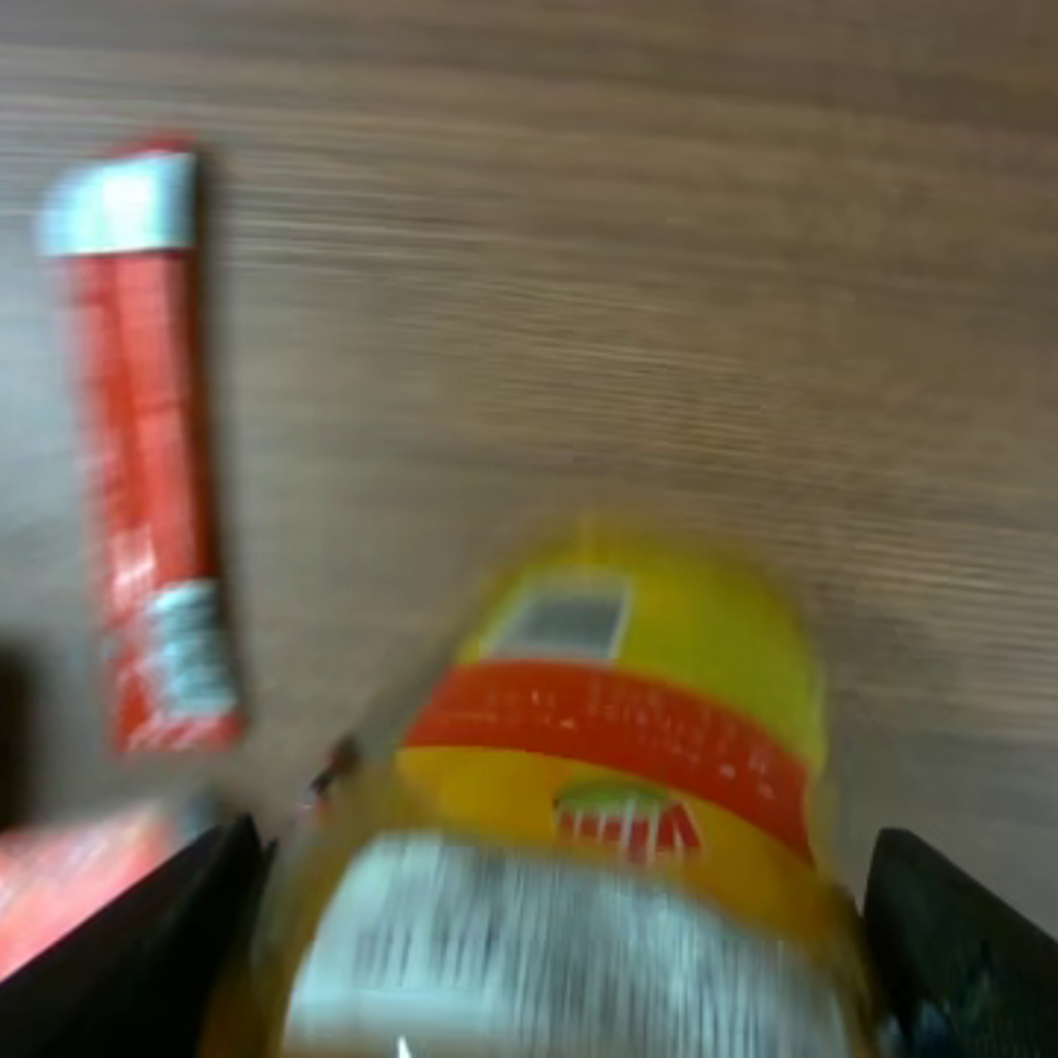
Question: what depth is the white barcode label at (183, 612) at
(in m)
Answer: 0.232 meters.

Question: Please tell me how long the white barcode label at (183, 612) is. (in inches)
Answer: 1.3 inches.

